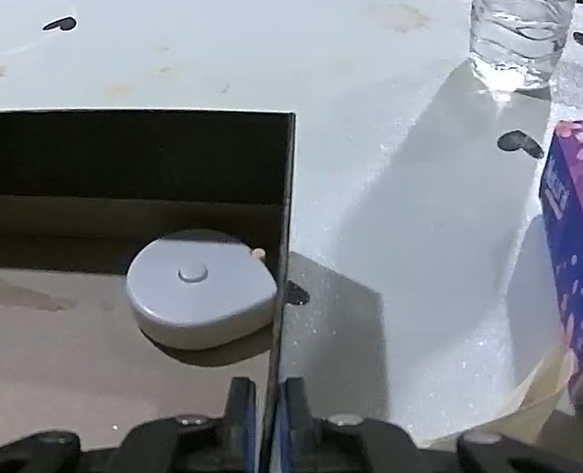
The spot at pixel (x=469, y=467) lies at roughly 8.0 centimetres from the camera.
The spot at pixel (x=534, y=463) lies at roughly 7.6 centimetres from the camera.
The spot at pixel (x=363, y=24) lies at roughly 45.0 centimetres from the camera.
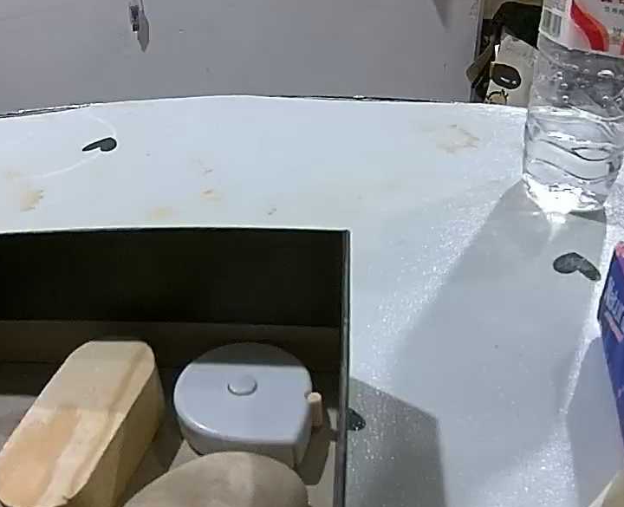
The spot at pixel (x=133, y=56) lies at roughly 110.1 centimetres from the camera.
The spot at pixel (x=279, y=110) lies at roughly 52.5 centimetres from the camera.
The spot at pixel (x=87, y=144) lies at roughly 48.8 centimetres from the camera.
